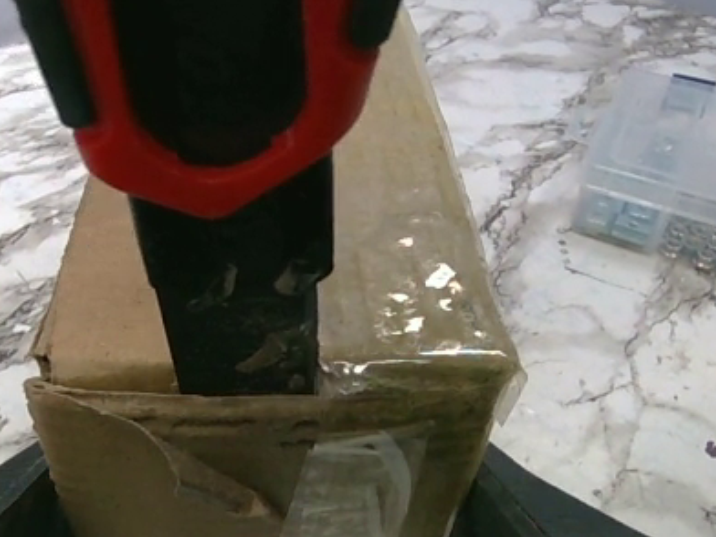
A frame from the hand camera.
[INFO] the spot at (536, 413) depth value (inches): 13
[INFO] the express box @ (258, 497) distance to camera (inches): 4
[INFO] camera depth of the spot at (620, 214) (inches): 16
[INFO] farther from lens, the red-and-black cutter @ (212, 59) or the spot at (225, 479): spot at (225, 479)
